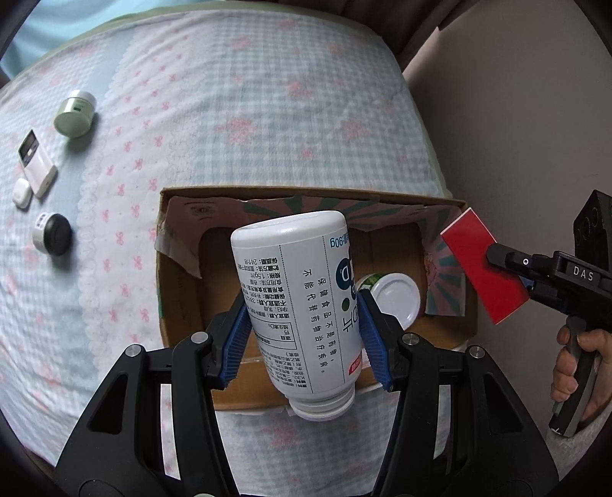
(1) what depth is the spot at pixel column 490, row 181 at
A) 62.9 cm
B) 41.2 cm
Solution: B
(2) Depth-wise, the spot at pixel column 192, row 155 or the spot at pixel column 279, row 197: which comes first?
A) the spot at pixel column 279, row 197
B) the spot at pixel column 192, row 155
Solution: A
(3) How far away does the spot at pixel column 471, row 205 sit from the point where this was shot?
A) 47.9 cm
B) 141.6 cm
C) 82.3 cm
Solution: A
(4) Could you check if the spot at pixel column 255, row 230 is closer to the camera than 10 cm?
A) No
B) Yes
Solution: B
(5) Could you estimate how far the spot at pixel column 269, row 116 is from the camera?
A) 13.4 cm
B) 29.2 cm
Solution: B
(6) Estimate the distance between the camera and the spot at pixel column 126, row 213.
A) 22.3 cm
B) 102.0 cm
C) 37.0 cm
D) 61.4 cm
Solution: A
(7) I'm wondering how far the spot at pixel column 269, row 116 is from the spot at pixel column 490, row 181.
A) 75.5 cm
B) 49.4 cm
Solution: B
